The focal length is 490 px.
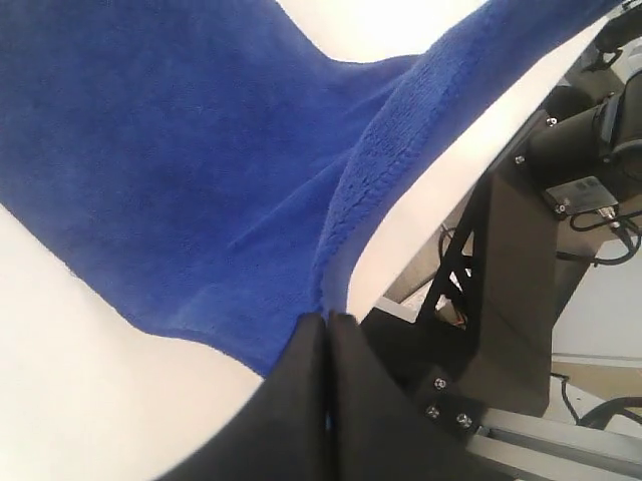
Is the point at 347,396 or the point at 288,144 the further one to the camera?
the point at 288,144

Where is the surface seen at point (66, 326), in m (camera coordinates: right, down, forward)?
(-0.176, 0.075, 0.347)

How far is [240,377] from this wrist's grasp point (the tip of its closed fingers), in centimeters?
28.1

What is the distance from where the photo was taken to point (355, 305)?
0.431 meters

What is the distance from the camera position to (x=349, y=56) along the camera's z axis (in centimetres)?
48.1

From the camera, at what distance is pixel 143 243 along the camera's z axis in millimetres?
364

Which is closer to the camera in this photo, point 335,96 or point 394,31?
point 335,96

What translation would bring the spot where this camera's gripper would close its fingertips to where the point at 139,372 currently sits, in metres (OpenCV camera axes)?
(-0.130, 0.078, 0.236)

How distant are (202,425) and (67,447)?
87mm

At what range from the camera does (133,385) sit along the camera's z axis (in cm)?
35.2

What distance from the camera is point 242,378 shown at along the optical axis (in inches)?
14.91

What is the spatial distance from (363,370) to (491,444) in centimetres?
39.3

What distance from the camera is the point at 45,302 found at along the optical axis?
13.50 inches

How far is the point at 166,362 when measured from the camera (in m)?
0.363

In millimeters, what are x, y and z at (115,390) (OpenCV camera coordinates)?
(-142, 120, 348)

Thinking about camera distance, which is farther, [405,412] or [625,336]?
[625,336]

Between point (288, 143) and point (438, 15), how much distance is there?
261mm

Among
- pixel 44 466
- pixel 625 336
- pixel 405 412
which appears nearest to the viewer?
pixel 405 412

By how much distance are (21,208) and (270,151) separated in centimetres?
18.2

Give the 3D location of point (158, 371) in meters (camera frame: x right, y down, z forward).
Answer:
(-0.116, 0.111, 0.361)

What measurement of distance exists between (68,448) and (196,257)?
0.149 metres

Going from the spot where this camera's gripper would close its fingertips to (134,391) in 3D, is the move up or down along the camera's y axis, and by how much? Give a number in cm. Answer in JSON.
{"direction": "down", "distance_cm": 9.0}

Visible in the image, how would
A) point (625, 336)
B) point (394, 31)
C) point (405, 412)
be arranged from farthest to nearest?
point (625, 336) → point (394, 31) → point (405, 412)

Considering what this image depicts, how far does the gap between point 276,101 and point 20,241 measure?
215 mm

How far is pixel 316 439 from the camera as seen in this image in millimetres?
70

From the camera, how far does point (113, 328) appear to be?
357mm

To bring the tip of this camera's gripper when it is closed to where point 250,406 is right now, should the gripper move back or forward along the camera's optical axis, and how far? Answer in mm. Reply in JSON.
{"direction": "back", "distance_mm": 42}
